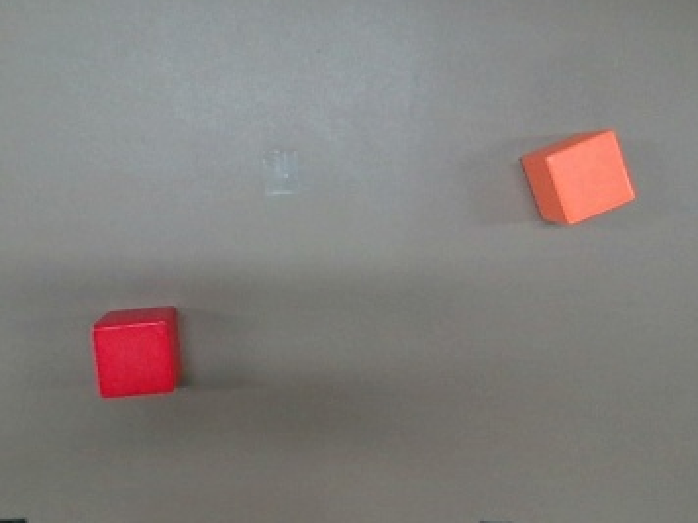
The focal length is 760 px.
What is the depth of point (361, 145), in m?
0.54
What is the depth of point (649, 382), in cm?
56.7
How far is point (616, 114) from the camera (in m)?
0.54
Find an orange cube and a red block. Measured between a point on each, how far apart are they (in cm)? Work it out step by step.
Orange cube: pixel (579, 175), depth ≈ 50.2 cm
Red block: pixel (134, 341), depth ≈ 49.0 cm
Offset in the image plane ≈ 31.1 cm
Depth offset = 50.2 - 49.0 = 1.2 cm
Straight-line distance = sqrt(offset in the image plane^2 + depth offset^2) = sqrt(31.1^2 + 1.2^2) = 31.1 cm
